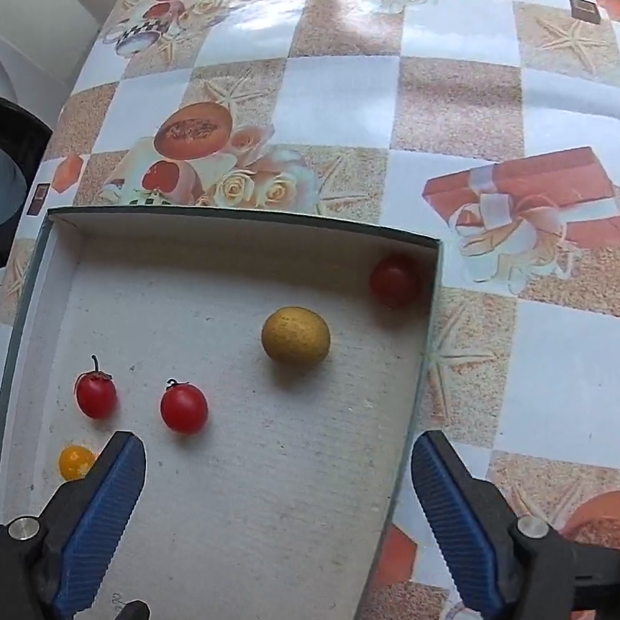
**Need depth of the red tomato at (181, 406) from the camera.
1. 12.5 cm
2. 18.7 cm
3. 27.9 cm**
2

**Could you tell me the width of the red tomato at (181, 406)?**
2.2 cm

